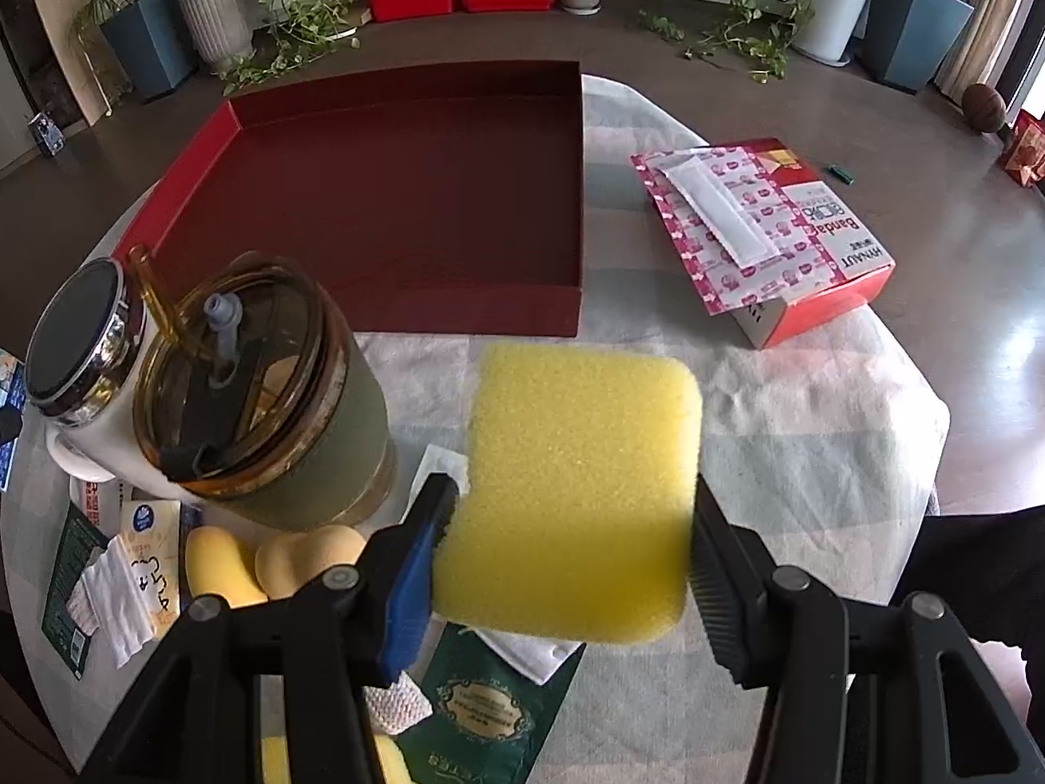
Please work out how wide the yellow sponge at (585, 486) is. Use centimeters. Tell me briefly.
The yellow sponge at (585, 486) has a width of 4.7 cm.

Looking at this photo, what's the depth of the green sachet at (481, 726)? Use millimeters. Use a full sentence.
The estimated depth of the green sachet at (481, 726) from the camera is 161 mm.

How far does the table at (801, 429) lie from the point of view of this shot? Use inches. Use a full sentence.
In this image, the depth of the table at (801, 429) is roughly 9.4 in.

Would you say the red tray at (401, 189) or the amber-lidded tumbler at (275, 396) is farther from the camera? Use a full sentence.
Measured from the camera, the farther of the red tray at (401, 189) and the amber-lidded tumbler at (275, 396) is the red tray.

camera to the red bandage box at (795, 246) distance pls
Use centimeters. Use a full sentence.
The red bandage box at (795, 246) sits 24.2 cm from the camera.

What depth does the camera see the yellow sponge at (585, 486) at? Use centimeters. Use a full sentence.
In this image, the depth of the yellow sponge at (585, 486) is roughly 9.7 cm.

